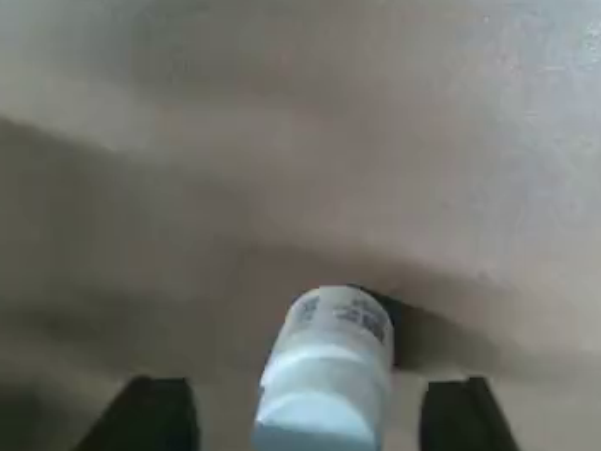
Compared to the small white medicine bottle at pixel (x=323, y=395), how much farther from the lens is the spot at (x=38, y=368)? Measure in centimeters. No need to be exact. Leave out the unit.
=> 8
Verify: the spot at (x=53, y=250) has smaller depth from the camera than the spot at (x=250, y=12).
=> No
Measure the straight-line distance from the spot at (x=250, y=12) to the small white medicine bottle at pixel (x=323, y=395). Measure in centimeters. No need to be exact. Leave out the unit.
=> 10
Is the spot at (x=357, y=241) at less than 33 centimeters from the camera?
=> Yes
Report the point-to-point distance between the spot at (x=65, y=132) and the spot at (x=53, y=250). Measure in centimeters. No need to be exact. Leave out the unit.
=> 4
